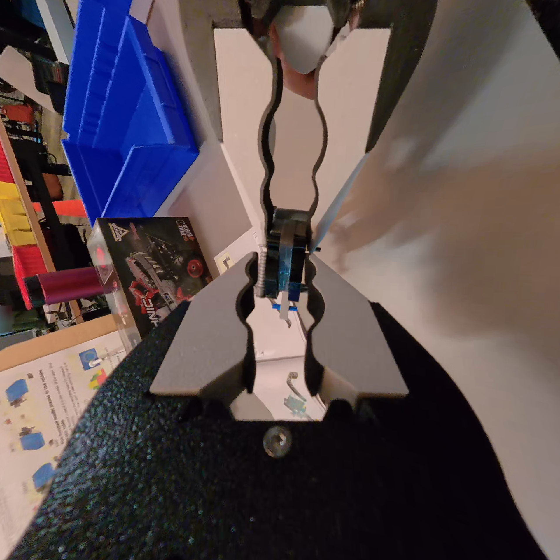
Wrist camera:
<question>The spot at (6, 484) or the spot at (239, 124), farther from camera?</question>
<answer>The spot at (6, 484)</answer>
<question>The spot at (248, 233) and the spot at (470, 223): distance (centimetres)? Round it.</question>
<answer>25 cm</answer>
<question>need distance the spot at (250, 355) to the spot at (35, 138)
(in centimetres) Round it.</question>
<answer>590 cm</answer>
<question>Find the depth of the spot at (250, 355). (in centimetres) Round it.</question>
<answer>7 cm</answer>
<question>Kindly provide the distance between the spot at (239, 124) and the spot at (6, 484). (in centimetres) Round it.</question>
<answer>57 cm</answer>
